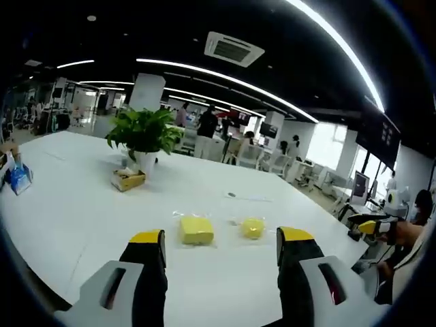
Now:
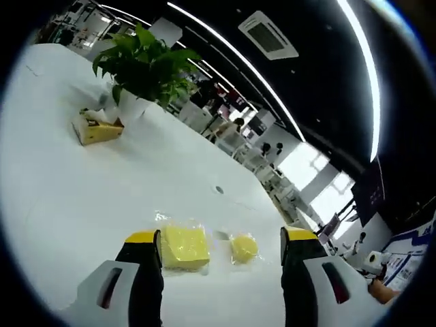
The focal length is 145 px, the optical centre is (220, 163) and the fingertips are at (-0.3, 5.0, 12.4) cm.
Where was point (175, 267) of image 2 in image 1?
[189, 242]
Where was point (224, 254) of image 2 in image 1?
[233, 234]
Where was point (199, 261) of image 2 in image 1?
[206, 234]
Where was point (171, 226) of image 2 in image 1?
[184, 216]
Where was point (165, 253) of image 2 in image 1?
[182, 233]
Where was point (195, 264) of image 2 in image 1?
[205, 238]
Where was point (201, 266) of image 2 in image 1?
[211, 242]
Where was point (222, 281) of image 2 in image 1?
[230, 252]
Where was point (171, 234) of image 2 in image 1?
[183, 219]
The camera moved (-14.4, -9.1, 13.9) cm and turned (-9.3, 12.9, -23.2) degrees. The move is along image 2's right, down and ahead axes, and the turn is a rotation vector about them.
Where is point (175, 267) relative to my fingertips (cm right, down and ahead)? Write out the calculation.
Match in image 1: (189, 242)
Lens distortion: too large to triangulate
Depth ≈ 19.3 cm
Right of the camera ≈ -7.8 cm
Down from the camera ≈ 18.0 cm
Offset = (right, down, depth) − fingertips = (-7.8, 18.0, 19.3) − (-0.3, 5.0, 12.4) = (-7.5, 13.0, 6.9) cm
Would the fingertips close on that exact spot? no
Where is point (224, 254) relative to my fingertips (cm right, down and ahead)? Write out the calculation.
Match in image 1: (233, 234)
Lens distortion: too large to triangulate
Depth ≈ 31.5 cm
Right of the camera ≈ 1.0 cm
Down from the camera ≈ 23.2 cm
Offset = (right, down, depth) − fingertips = (1.0, 23.2, 31.5) − (-0.3, 5.0, 12.4) = (1.3, 18.2, 19.1) cm
Would the fingertips close on that exact spot? no
